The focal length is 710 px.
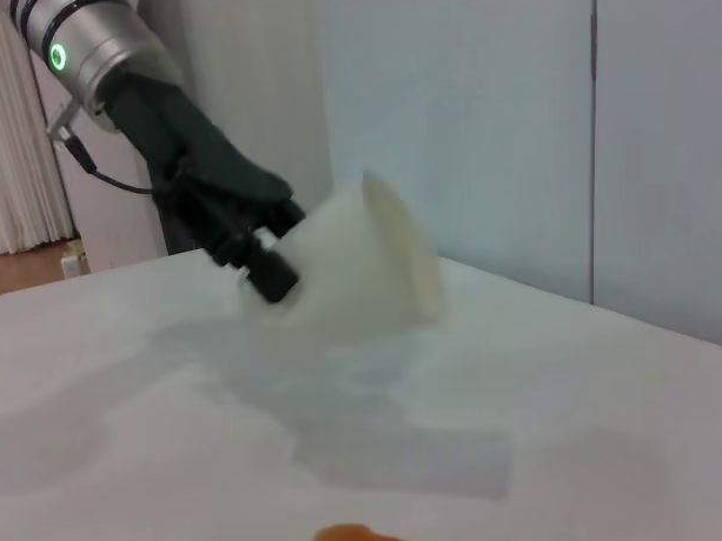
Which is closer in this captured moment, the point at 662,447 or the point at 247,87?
the point at 662,447

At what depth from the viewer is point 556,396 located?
445 millimetres

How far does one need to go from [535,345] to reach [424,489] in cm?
18.3

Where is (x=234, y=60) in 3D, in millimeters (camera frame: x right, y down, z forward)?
(-242, -404, 1385)

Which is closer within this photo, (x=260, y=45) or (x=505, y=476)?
(x=505, y=476)

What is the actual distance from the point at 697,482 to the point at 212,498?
0.811 ft

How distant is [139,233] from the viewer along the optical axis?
1.783 meters

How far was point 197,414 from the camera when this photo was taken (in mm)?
471

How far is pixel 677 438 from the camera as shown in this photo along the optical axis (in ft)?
1.279

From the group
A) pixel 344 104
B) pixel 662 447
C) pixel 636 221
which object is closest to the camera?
pixel 662 447

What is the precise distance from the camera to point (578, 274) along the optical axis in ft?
1.913

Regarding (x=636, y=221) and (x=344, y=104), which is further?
(x=344, y=104)

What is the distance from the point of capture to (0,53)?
302.5 cm

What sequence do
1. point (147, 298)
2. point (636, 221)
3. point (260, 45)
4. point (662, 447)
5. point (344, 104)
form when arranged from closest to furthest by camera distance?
point (662, 447), point (636, 221), point (147, 298), point (344, 104), point (260, 45)

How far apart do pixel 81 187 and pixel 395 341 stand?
73.32 inches

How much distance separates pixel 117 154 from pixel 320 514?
61.48 inches

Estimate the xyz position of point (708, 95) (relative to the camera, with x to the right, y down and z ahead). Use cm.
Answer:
(21.8, -11.0, 45.0)

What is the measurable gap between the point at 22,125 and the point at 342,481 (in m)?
3.220

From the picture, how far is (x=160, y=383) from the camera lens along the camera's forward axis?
52.3 centimetres

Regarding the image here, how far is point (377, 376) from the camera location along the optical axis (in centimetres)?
49.7

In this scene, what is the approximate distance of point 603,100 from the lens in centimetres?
51.6

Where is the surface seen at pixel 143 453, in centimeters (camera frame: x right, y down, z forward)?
(-13.1, 11.0, 43.3)

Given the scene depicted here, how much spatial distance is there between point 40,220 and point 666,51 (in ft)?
10.837
